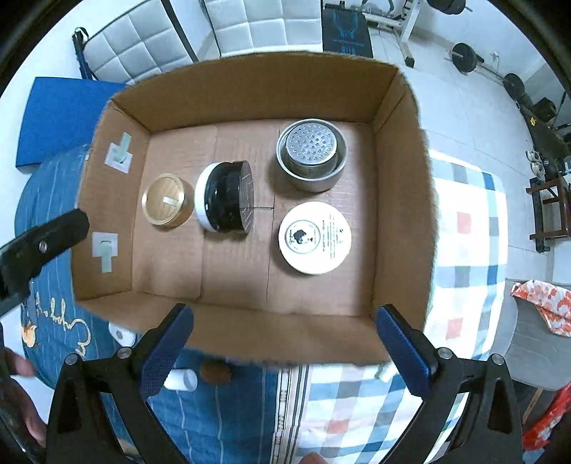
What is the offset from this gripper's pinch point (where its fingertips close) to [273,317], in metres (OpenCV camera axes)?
(-0.011, 0.043, 0.098)

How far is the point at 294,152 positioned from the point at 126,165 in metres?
0.232

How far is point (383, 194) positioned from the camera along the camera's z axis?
221 millimetres

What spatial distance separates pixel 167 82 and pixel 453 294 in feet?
1.438

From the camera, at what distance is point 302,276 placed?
0.245 metres

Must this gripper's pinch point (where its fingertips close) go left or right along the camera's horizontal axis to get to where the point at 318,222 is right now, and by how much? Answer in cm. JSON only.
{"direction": "right", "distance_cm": 3.2}

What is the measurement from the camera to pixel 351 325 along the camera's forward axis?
0.206 metres

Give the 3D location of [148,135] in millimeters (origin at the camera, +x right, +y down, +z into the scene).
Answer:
(-208, -166, 264)

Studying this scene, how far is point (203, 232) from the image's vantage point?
25.7 cm

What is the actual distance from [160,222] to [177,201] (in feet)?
0.110

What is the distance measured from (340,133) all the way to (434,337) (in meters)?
0.282

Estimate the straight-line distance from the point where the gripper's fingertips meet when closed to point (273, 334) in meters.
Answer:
0.067

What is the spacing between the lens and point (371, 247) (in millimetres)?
239

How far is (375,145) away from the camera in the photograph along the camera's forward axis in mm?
238

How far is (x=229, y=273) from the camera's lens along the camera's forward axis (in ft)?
0.830

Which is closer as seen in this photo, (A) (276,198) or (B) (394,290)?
(B) (394,290)

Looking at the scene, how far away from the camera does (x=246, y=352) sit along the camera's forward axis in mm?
142

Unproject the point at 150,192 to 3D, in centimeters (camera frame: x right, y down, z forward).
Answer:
(-16.5, -6.3, 23.4)

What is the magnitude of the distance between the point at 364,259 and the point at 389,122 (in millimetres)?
156

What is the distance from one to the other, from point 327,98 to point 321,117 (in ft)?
0.124

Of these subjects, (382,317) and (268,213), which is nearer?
(382,317)

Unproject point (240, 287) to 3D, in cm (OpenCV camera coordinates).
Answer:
(-5.0, 5.2, 25.1)

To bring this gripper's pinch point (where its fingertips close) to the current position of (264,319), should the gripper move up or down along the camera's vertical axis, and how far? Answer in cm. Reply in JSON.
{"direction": "down", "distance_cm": 4.2}

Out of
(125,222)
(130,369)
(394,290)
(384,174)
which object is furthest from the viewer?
(125,222)

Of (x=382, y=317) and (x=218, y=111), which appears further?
(x=218, y=111)

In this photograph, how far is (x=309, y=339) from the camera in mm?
171

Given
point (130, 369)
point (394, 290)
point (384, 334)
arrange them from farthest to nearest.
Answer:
point (394, 290) > point (384, 334) > point (130, 369)
